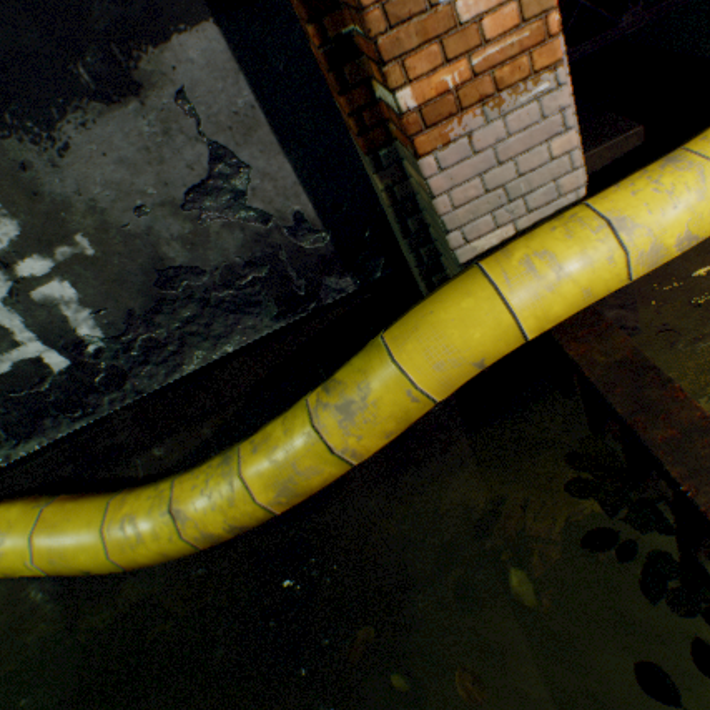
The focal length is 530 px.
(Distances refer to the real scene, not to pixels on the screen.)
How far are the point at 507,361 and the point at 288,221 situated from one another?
137cm

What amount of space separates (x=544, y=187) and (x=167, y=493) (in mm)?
2331

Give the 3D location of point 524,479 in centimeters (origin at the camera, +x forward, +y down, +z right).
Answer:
(257, 59, 82)

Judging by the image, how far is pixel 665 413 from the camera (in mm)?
1845

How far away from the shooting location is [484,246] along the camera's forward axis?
2.37 meters

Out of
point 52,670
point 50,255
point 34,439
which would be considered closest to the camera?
point 50,255

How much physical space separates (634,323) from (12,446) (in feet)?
12.1

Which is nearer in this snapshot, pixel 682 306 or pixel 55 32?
pixel 55 32

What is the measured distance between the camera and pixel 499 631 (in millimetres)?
2325

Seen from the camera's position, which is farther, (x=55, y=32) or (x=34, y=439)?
(x=34, y=439)

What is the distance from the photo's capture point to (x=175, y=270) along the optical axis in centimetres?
288

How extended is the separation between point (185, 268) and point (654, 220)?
2273 millimetres

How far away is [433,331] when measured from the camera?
2.18 meters

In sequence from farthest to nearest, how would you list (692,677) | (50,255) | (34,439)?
(34,439)
(50,255)
(692,677)

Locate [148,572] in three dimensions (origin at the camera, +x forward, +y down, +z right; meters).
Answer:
(3.10, 1.19, -1.14)

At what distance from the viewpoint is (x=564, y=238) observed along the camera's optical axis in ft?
6.81

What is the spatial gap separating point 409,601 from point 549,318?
4.81 feet

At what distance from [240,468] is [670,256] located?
2116 millimetres

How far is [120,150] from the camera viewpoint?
2.45m

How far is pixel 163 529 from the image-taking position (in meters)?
2.74

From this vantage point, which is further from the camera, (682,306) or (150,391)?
(150,391)

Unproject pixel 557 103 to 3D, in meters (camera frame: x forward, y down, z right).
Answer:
(2.02, -1.01, 0.81)

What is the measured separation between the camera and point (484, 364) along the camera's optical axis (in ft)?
7.33
